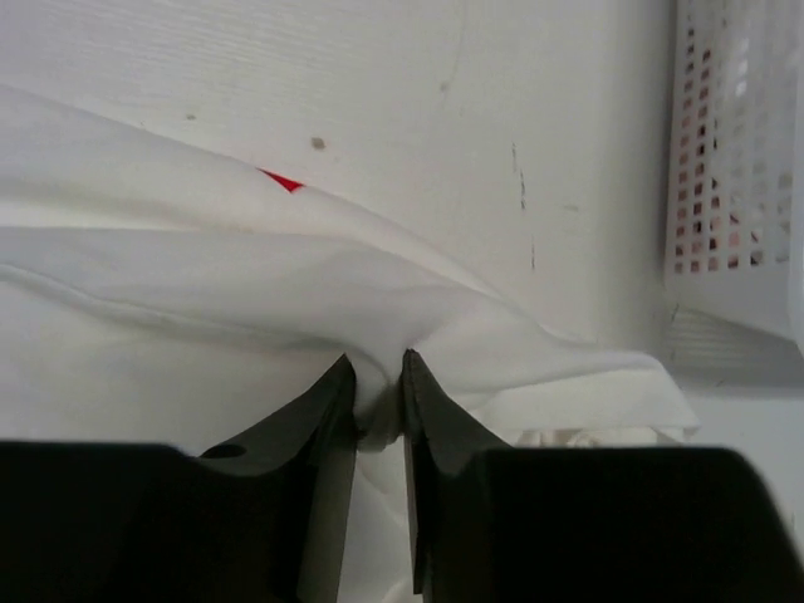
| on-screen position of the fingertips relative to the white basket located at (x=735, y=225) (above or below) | below |
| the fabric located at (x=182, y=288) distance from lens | 0.18m |
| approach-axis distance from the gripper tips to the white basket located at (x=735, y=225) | 0.10m |
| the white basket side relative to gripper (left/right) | right |
